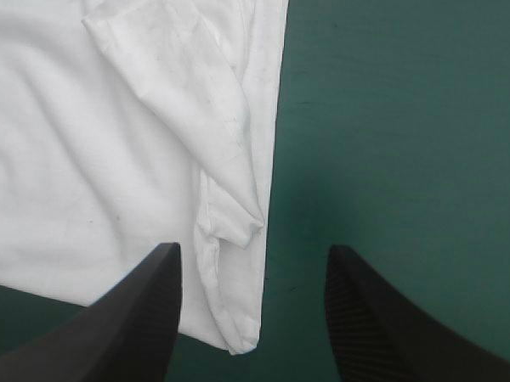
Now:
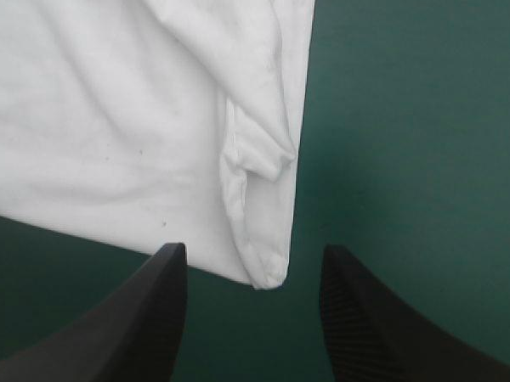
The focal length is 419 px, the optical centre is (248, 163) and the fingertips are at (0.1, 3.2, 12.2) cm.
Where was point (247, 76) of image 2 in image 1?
[219, 150]
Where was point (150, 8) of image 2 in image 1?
[129, 86]
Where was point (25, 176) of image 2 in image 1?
[10, 241]
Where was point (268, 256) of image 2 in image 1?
[242, 320]
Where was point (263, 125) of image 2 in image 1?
[233, 195]
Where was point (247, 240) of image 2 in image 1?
[222, 306]
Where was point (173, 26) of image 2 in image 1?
[151, 103]
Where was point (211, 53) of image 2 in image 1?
[185, 129]
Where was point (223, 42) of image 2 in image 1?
[197, 118]
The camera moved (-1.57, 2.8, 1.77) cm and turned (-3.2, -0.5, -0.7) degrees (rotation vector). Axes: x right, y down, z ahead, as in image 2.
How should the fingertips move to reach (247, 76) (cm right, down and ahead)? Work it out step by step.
Match in image 1: (219, 150)
Lens distortion: small
Corrected for the turn = (219, 150) rotated by (3.2, 0.5, 0.7) degrees = (223, 126)
Parallax in y = 126 - 76 = 50 px
Pixels from centre = 126 - 163 = -37 px
Depth = (focal length * move down - pixels from centre * move ahead) / parallax = (419 * 2.8 - (-37) * 1.77) / 50 = (1173.2 - (-65.49)) / 50 = 1238.69 / 50 = 24.8 cm
Right of the camera = (x - centre x) * depth / focal length = (247 - 248) * 24.8 / 419 = -0.1 cm
Down from the camera = (y - centre y) * depth / focal length = (76 - 163) * 24.8 / 419 = -5.1 cm
Offset = (right, down, depth) - fingertips = (-0.1, -5.1, 24.8) - (0.1, 3.2, 12.2) = (-0.2, -8.3, 12.6) cm
Between the fingers? no
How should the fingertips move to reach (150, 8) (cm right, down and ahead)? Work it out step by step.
Match in image 1: (129, 86)
Lens distortion: small
Corrected for the turn = (129, 86) rotated by (3.2, 0.5, 0.7) degrees = (133, 60)
Parallax in y = 60 - 8 = 52 px
Pixels from centre = 60 - 163 = -103 px
Depth = (focal length * move down - pixels from centre * move ahead) / parallax = (419 * 2.8 - (-103) * 1.77) / 52 = (1173.2 - (-182.31)) / 52 = 1355.51 / 52 = 26.1 cm
Right of the camera = (x - centre x) * depth / focal length = (150 - 248) * 26.1 / 419 = -6.1 cm
Down from the camera = (y - centre y) * depth / focal length = (8 - 163) * 26.1 / 419 = -9.7 cm
Offset = (right, down, depth) - fingertips = (-6.1, -9.7, 26.1) - (0.1, 3.2, 12.2) = (-6.2, -12.9, 13.9) cm
Between the fingers? no
